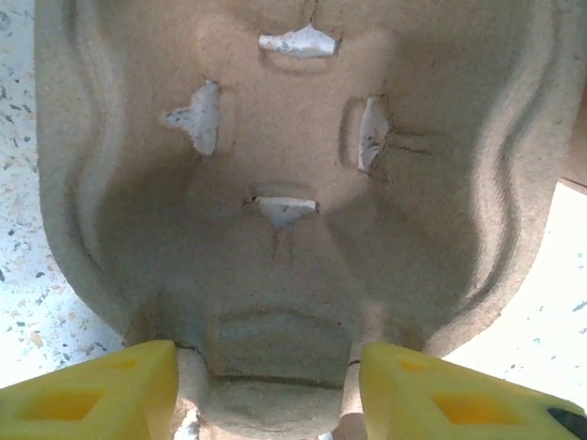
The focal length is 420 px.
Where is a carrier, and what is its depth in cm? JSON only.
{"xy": [284, 166], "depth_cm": 12.2}
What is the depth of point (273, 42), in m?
0.114
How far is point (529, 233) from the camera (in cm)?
7.5
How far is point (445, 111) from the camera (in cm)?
8.4
